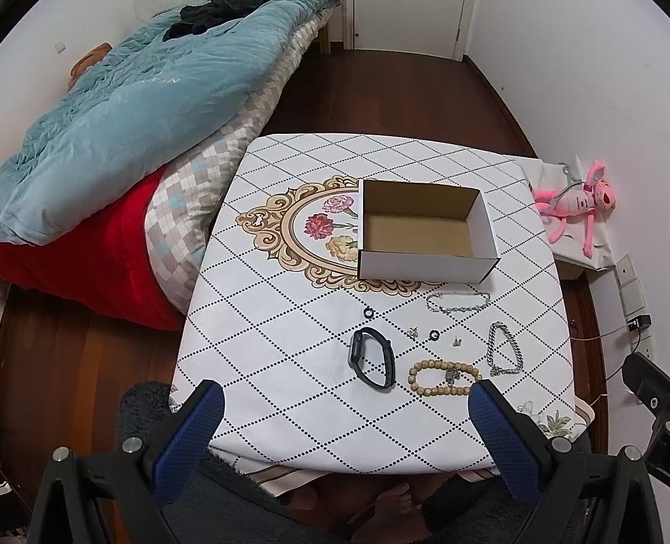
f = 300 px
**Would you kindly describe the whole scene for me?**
This is a room with a dark wooden floor, a bed with blue and red bedding, and a table with a white patterned cover. An open box, a black wristband and several pieces of jewellery lie on the table, and a pink toy sits near the wall. Two gripper arms with blue pads reach in from the bottom of the view.

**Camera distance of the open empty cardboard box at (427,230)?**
About 16.9 in from the camera.

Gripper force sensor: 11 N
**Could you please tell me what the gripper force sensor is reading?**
The gripper force sensor is reading 11 N.

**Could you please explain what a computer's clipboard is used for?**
A clipboard temporarily holds copied or cut data so that it can be pasted somewhere else.

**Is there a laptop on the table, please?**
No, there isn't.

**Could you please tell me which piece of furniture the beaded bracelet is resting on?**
On the table.

